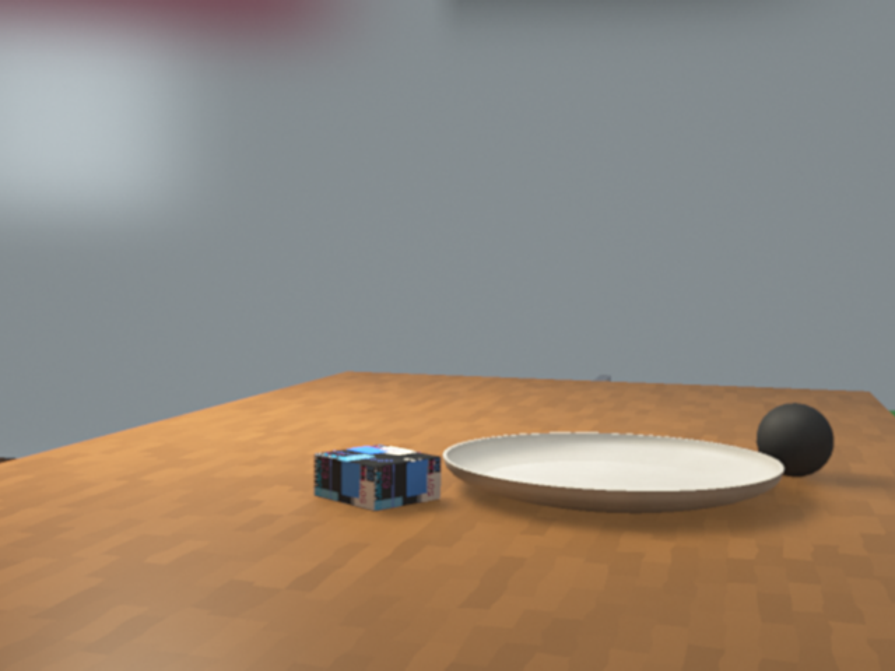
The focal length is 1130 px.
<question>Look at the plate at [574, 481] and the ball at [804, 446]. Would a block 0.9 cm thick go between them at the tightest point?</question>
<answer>yes</answer>
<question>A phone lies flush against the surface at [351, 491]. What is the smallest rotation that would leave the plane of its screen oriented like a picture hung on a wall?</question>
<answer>about 0°</answer>
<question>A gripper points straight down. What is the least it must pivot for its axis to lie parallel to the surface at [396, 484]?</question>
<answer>about 0°</answer>
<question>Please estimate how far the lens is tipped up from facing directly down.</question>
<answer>about 86°</answer>
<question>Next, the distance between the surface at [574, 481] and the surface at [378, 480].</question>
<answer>about 19.4 cm</answer>
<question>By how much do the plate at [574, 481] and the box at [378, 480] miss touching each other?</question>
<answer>about 1.1 cm</answer>
